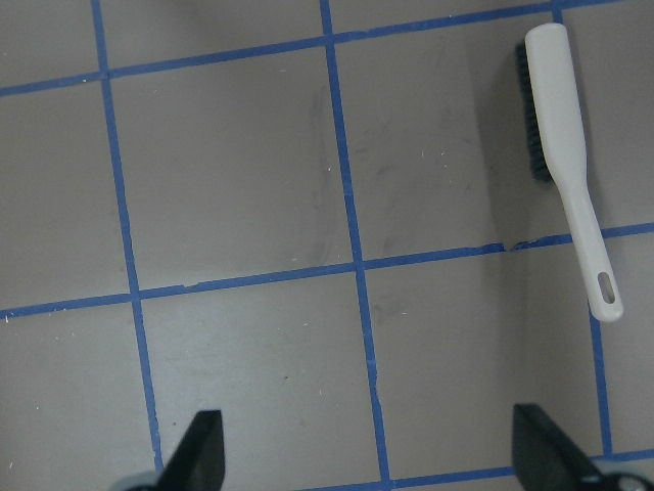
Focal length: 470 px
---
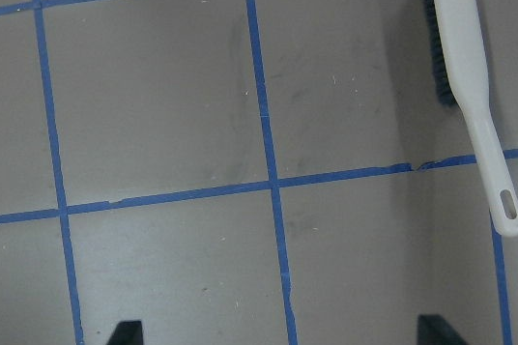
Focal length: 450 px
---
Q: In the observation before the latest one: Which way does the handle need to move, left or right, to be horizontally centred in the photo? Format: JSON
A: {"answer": "left"}
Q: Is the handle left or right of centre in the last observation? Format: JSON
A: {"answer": "right"}
